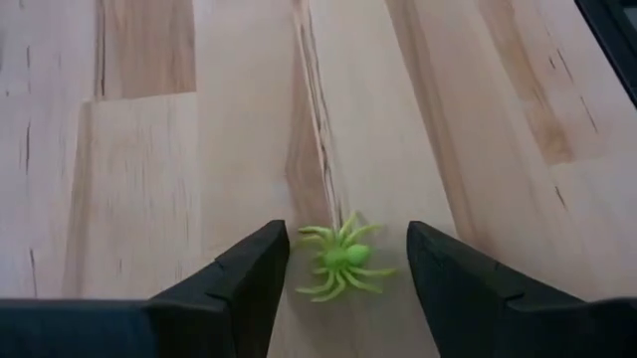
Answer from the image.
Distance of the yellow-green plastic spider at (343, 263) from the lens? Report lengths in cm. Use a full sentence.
Measured from the camera, the yellow-green plastic spider at (343, 263) is 10.8 cm away.
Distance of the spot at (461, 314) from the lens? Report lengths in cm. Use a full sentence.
Measured from the camera, the spot at (461, 314) is 7.4 cm away.
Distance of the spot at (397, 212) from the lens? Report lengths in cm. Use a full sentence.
Measured from the camera, the spot at (397, 212) is 11.5 cm away.
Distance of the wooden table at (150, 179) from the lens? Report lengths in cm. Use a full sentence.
Measured from the camera, the wooden table at (150, 179) is 11.3 cm away.
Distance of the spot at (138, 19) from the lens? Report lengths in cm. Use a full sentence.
Measured from the camera, the spot at (138, 19) is 13.1 cm away.
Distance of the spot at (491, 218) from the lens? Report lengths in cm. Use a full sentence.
Measured from the camera, the spot at (491, 218) is 11.5 cm away.
